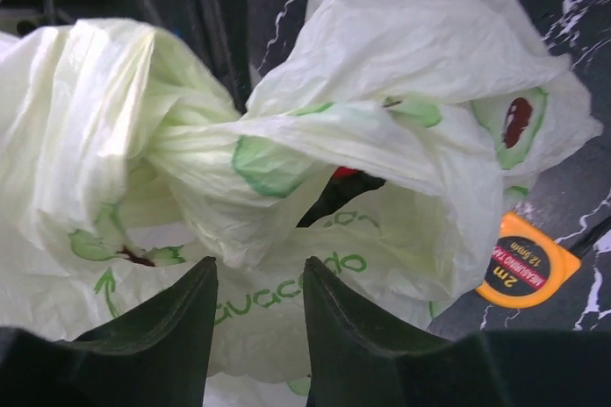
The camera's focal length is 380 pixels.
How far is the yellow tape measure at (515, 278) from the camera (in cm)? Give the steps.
Actual span ≈ 5.4 cm
Opposite edges: (497, 304), (546, 236)
Span in pixels = √((546 - 497)² + (304 - 236)²) = 84 px
Depth = focal length × actual span / span in pixels = 380 × 5.4 / 84 = 24.4 cm
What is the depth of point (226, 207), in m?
0.111
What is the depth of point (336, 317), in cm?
8.6
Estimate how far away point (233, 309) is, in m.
0.145
